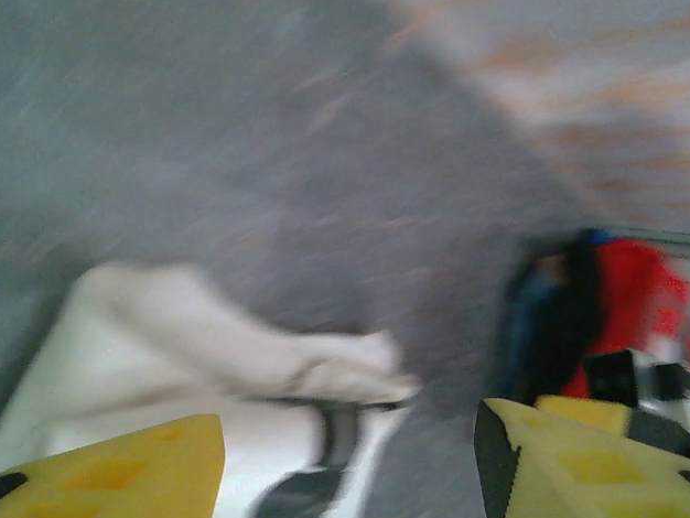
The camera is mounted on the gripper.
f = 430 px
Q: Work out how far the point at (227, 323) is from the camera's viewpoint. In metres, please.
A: Maybe 0.227 m.
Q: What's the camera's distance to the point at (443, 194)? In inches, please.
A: The camera is 13.3 in from the point at (443, 194).
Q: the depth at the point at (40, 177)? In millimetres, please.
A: The depth is 162 mm.
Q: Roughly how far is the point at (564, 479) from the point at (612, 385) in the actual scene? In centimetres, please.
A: 27.5 cm or so.
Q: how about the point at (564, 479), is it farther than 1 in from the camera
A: yes
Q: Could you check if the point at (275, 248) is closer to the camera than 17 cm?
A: no
